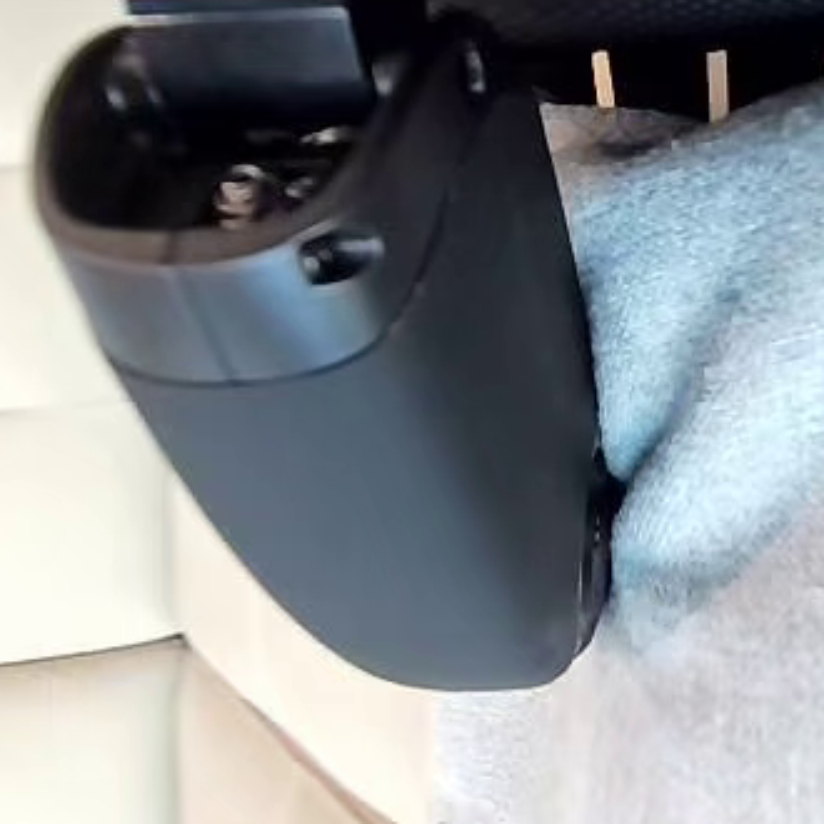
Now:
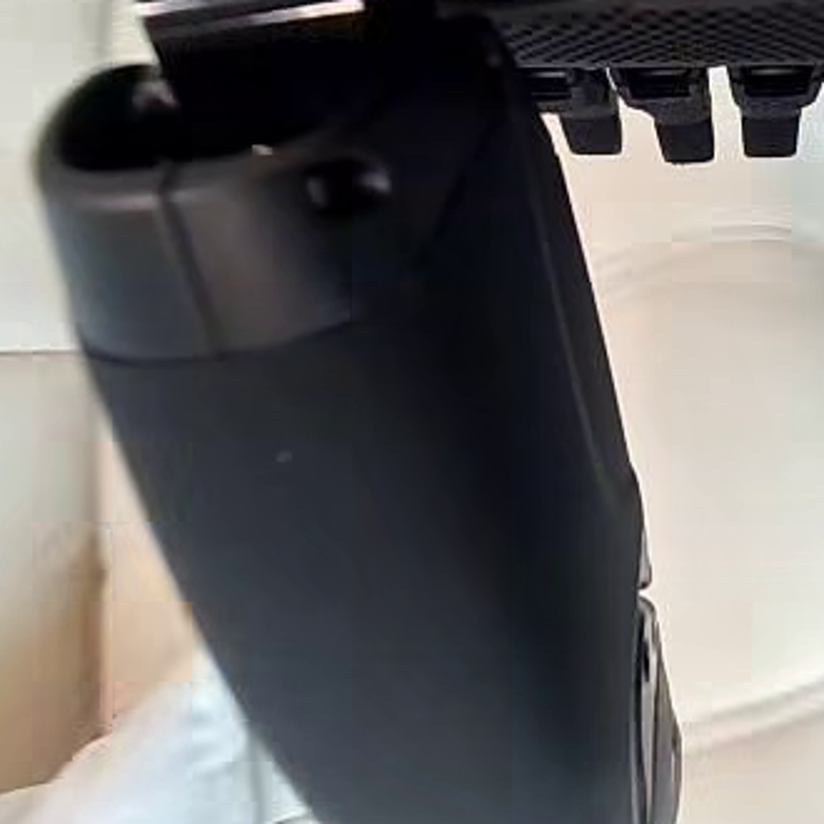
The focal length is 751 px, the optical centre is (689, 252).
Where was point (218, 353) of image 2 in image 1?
on the gripper
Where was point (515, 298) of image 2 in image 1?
on the gripper
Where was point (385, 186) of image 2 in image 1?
on the gripper
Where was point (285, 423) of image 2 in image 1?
on the gripper
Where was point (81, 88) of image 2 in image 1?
on the gripper
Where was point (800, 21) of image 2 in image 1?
on the gripper
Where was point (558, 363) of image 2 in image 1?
on the gripper
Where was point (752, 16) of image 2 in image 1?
on the gripper
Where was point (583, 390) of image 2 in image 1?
on the gripper
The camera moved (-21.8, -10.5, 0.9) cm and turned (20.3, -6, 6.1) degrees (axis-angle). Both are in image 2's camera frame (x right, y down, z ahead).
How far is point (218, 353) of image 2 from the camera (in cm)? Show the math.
In image 1: it moves with the camera, so can't triangulate
Estimated depth ≈ 4.8 cm
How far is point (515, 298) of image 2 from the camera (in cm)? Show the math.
In image 1: it moves with the camera, so can't triangulate
Estimated depth ≈ 6.0 cm
